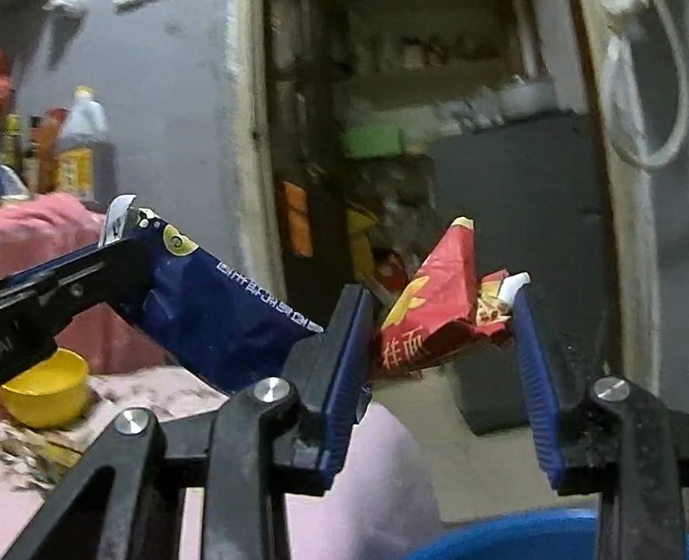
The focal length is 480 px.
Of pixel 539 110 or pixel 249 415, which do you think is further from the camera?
pixel 539 110

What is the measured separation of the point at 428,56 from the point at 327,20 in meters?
0.536

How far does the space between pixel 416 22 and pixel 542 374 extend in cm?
218.8

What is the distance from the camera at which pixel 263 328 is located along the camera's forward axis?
0.197 metres

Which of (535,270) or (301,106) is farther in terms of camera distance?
(301,106)

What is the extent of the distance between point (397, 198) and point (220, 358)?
162.6 centimetres

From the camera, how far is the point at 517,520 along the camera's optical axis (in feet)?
1.244

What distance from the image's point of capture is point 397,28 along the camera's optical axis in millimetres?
1929

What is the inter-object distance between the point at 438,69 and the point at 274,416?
2116mm

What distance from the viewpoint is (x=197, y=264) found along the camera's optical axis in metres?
0.196

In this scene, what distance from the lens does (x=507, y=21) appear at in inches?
68.92

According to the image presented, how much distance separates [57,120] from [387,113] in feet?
5.033

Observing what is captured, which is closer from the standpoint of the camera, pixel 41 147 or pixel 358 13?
pixel 41 147

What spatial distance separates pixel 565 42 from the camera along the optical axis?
1300 millimetres

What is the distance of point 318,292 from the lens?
1649mm

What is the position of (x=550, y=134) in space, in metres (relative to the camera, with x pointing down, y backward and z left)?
(-0.361, -1.081, -0.519)

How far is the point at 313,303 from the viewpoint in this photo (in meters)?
1.632

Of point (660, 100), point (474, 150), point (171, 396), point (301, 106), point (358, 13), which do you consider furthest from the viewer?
point (358, 13)

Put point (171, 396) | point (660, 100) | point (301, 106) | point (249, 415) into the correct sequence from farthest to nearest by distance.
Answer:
point (301, 106), point (660, 100), point (171, 396), point (249, 415)

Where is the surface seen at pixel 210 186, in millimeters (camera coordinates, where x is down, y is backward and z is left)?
(-167, -870, 259)

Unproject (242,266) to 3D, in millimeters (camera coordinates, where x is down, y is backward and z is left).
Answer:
(-20, -887, 194)

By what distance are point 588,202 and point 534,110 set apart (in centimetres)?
31.9

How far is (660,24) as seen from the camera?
62.6 centimetres
